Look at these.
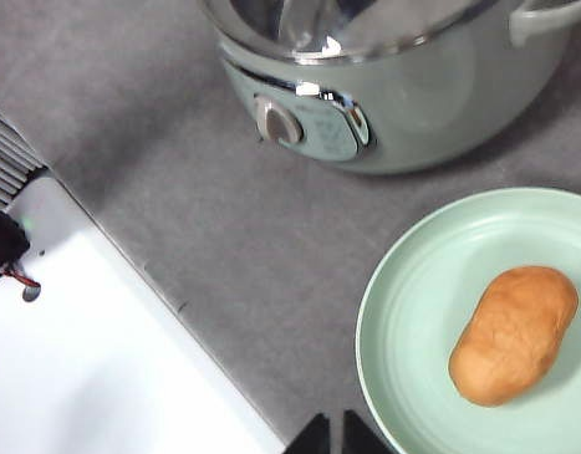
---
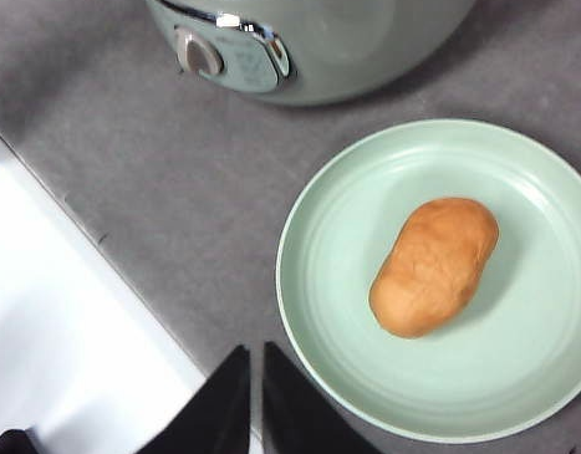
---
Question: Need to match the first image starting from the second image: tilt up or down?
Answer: Up.

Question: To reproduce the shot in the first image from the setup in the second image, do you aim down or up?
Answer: Up.

